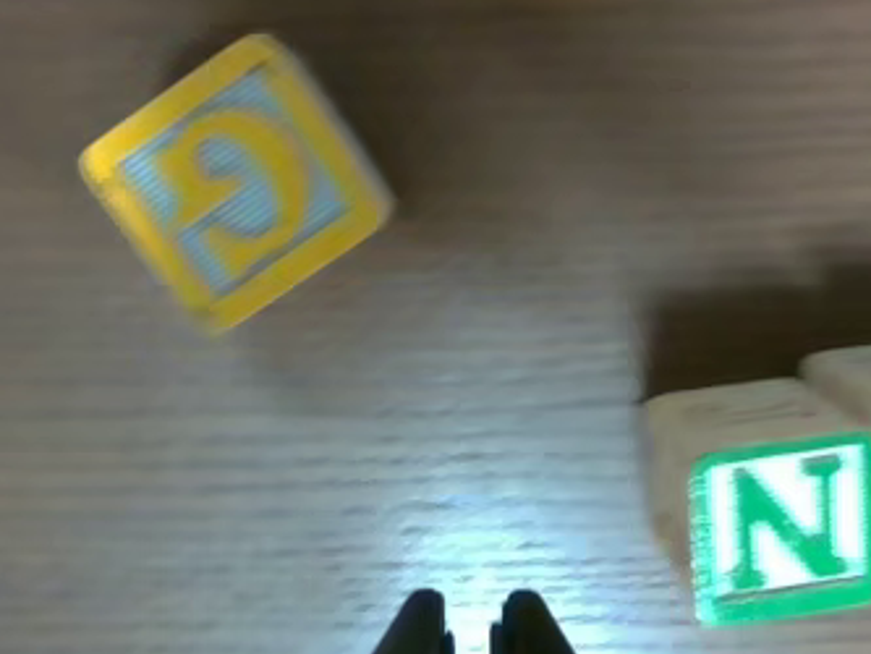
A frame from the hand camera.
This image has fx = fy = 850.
(1) If this photo were printed mirror-reversed across a two-page spread, which page would the green-faced block seen at column 783, row 495 be on, right or left?
Solution: left
(2) To push the green-faced block seen at column 783, row 495 off the farther of the photo's left and right edges, which side of it do I poke, right or left?
Solution: right
(3) If this image were a map with north pointing down, which of the yellow-faced cube seen at column 231, row 176 or the green-faced block seen at column 783, row 495 would lie further north?
Solution: the green-faced block
(4) If this image were projected onto a see-through screen, is the yellow-faced cube seen at column 231, row 176 on the left or right for viewers behind the screen?
Solution: right
(5) Would the centre of the photo get closer to the yellow-faced cube seen at column 231, row 176 if the yellow-faced cube seen at column 231, row 176 were nudged slightly leftward?
Solution: no
